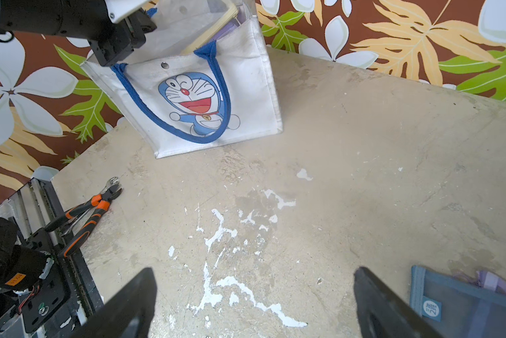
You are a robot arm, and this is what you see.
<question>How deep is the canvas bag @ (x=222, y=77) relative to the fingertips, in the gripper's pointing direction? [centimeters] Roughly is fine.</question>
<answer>The canvas bag @ (x=222, y=77): 31 centimeters.</answer>
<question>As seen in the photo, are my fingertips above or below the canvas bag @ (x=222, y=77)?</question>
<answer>In the photo, the fingertips are below the canvas bag @ (x=222, y=77).</answer>
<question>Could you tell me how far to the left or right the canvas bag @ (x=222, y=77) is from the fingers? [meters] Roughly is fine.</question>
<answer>Should be 0.05 meters left.</answer>
